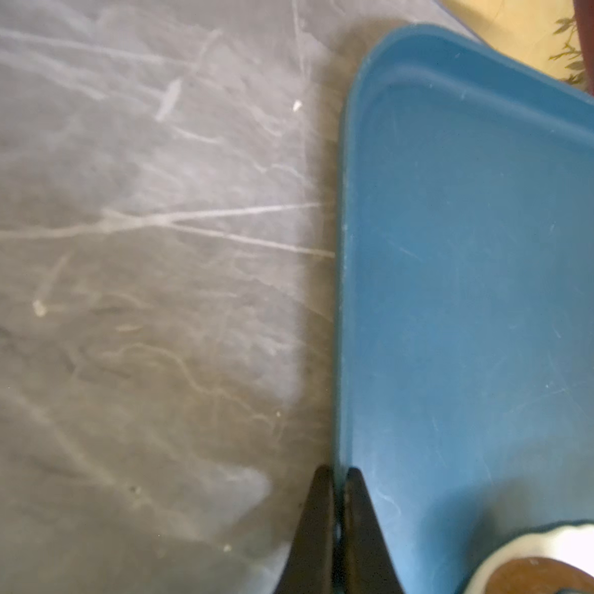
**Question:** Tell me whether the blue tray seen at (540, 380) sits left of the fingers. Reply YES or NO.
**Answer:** NO

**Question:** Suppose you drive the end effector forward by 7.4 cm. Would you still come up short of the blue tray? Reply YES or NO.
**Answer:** NO

